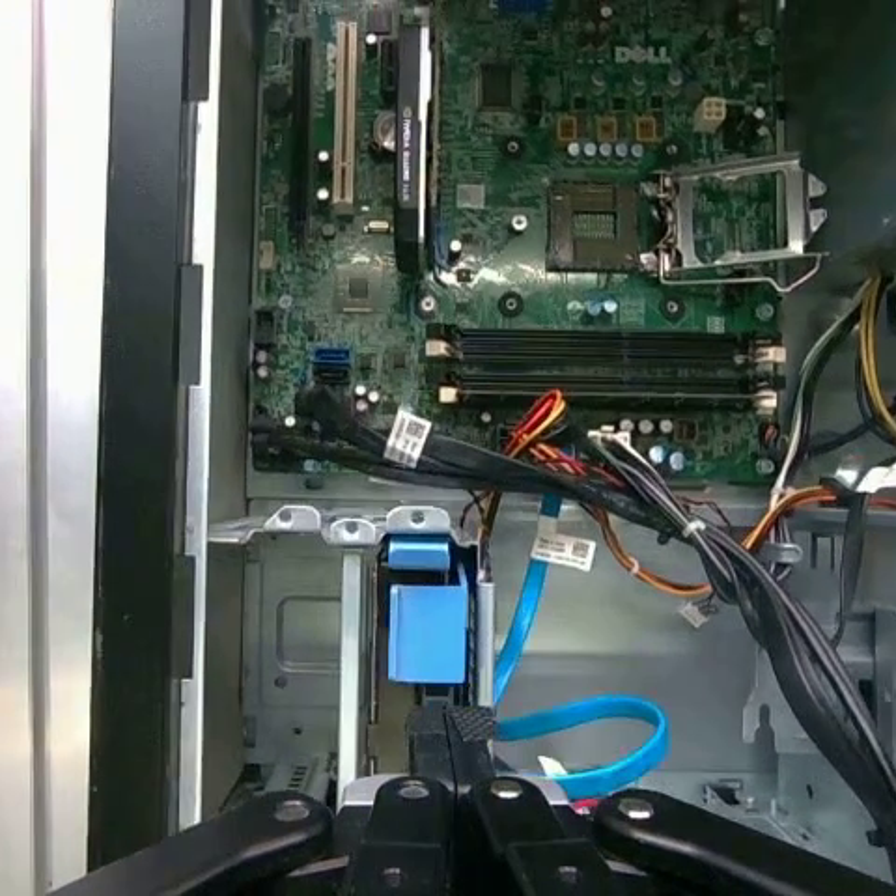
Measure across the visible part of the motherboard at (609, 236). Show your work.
Real span ≈ 24.4 cm
Endpoints: (258, 224), (802, 244)
Apparent span = √((802 − 258)² + (244 − 224)²) = 544 px
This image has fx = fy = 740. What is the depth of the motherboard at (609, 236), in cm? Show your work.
Distance = focal length × real span ÷ apparent span = 740 × 24.4 ÷ 544 = 33.2 cm
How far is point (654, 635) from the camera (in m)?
0.355
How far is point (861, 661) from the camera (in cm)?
34.3
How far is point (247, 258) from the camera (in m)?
0.342
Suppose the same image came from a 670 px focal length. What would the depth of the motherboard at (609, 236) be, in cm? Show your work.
Distance = focal length × real span ÷ apparent span = 670 × 24.4 ÷ 544 = 30.1 cm
